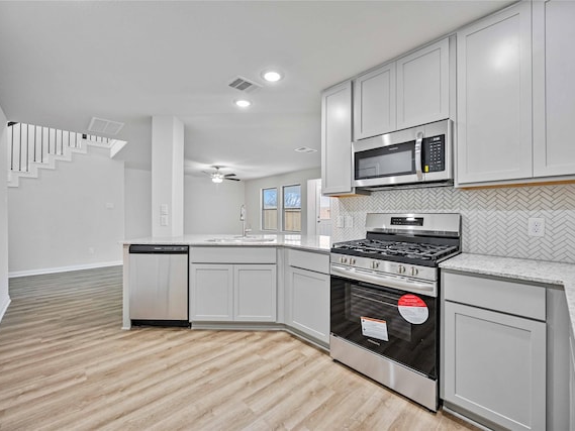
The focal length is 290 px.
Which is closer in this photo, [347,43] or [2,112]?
[347,43]

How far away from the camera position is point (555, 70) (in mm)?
1574

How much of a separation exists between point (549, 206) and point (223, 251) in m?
2.50

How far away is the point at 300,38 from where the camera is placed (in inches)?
79.3

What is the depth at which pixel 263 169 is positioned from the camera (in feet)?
24.3

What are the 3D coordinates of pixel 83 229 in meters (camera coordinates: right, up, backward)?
(-4.14, -0.28, -5.79)

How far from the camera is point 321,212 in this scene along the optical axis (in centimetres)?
647

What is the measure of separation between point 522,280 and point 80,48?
3.17m

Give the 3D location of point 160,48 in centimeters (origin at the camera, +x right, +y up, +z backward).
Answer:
(-95, 124, -213)

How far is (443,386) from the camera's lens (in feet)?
5.51

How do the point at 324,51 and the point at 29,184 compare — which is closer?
the point at 324,51

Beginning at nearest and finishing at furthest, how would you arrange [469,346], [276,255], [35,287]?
[469,346] → [276,255] → [35,287]

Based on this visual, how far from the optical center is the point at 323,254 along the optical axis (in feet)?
7.85

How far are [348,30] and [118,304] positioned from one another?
12.8ft

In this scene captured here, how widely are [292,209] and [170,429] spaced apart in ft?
22.5

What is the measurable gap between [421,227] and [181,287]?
7.57 feet

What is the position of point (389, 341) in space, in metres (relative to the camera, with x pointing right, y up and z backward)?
(0.67, -0.83, -1.90)

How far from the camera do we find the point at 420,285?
5.68 ft

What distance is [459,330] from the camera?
1.62 meters

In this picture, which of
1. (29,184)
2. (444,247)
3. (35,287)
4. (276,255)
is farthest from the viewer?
(29,184)

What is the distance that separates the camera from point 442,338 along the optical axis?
5.53ft

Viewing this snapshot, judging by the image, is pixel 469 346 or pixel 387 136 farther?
pixel 387 136

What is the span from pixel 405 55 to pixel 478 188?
1126 millimetres
